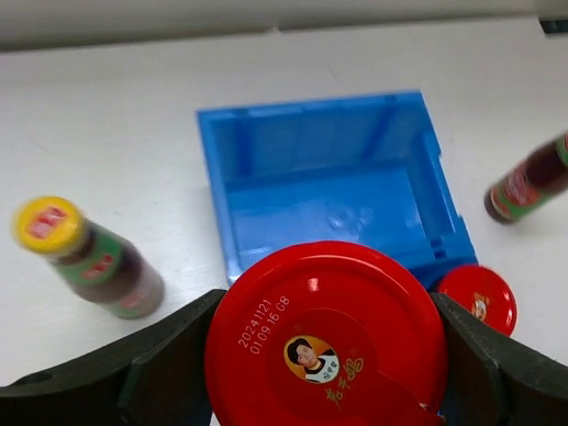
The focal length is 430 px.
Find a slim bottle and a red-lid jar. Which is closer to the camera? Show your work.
Slim bottle: at (563, 160), depth: about 39.6 cm
Red-lid jar: at (325, 352), depth: about 10.8 cm
Comparison: 10.8 < 39.6
Closer: red-lid jar
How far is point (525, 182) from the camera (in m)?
0.441
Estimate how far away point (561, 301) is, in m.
0.498
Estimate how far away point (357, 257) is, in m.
0.112
